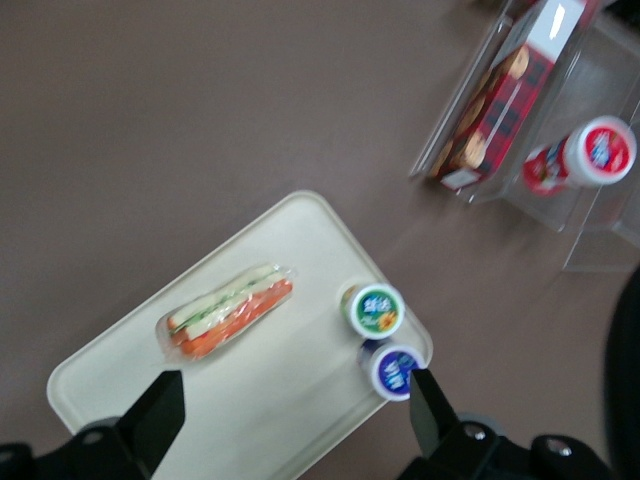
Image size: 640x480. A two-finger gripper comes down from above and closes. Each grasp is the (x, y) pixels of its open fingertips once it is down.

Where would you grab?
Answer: [[356, 340], [384, 276]]

